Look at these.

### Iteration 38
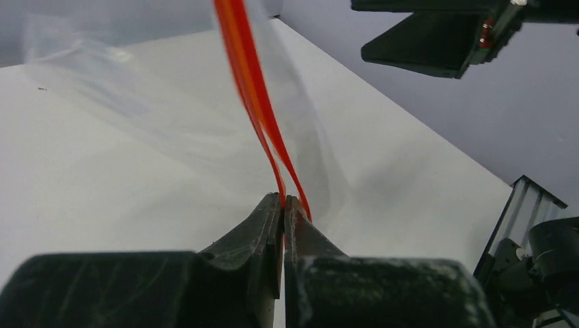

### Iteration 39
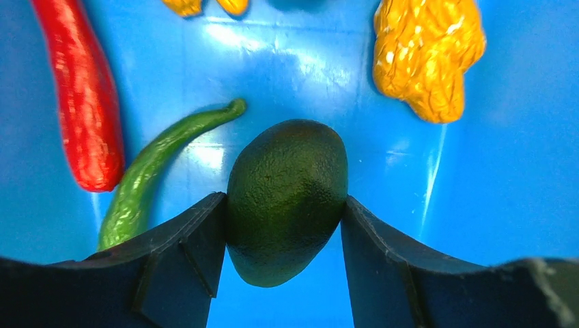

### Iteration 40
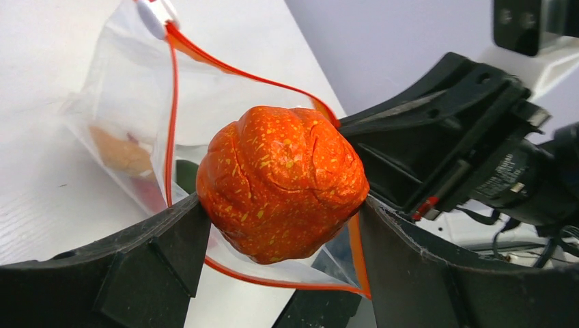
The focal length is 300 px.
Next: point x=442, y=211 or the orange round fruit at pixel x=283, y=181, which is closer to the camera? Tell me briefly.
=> That's the orange round fruit at pixel x=283, y=181.
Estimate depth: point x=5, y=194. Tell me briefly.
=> Roughly 26.1 centimetres from the viewpoint.
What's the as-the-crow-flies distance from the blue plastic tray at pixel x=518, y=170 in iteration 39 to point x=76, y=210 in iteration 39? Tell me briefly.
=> It comes to 26.3 centimetres.
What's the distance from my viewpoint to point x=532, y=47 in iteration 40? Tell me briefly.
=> It's roughly 16.9 centimetres from the lens.
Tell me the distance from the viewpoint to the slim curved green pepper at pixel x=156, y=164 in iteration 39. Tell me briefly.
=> Approximately 17.6 centimetres.
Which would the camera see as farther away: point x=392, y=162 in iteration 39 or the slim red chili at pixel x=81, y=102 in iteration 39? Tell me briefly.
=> I'd go with point x=392, y=162 in iteration 39.
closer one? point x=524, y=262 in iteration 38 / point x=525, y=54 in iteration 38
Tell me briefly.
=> I'd say point x=524, y=262 in iteration 38.
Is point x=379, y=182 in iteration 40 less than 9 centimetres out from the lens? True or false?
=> False
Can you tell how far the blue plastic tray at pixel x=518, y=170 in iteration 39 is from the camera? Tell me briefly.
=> 15.6 centimetres or so.
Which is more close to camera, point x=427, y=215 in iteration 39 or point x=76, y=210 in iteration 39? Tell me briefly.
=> It's point x=76, y=210 in iteration 39.
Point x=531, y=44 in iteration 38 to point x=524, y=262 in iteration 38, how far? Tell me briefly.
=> They're about 39.8 centimetres apart.
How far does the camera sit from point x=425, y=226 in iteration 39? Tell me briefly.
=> Around 22.6 centimetres.
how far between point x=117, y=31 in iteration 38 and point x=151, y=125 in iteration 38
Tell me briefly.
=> Around 27.6 centimetres, point to point.
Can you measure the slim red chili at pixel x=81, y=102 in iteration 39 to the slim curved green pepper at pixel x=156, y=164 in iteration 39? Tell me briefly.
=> It's about 5.1 centimetres.
